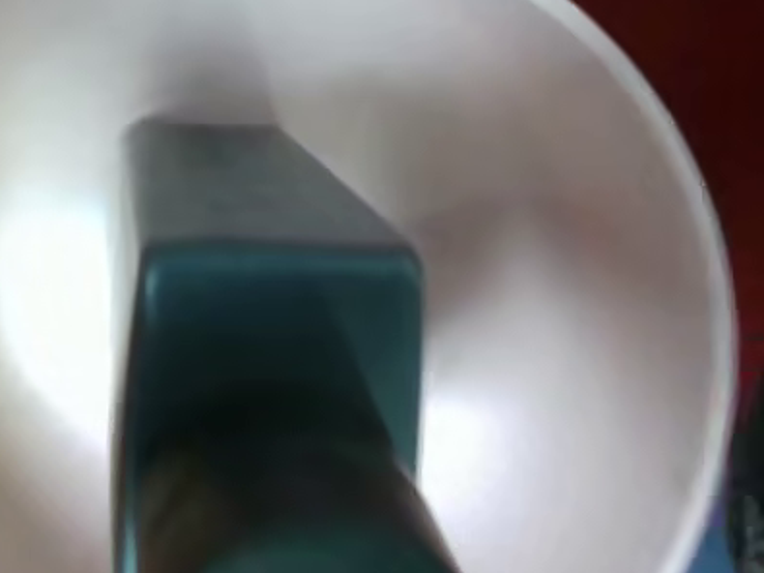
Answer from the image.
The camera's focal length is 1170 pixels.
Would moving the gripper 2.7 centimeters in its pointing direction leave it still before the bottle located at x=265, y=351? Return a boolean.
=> False
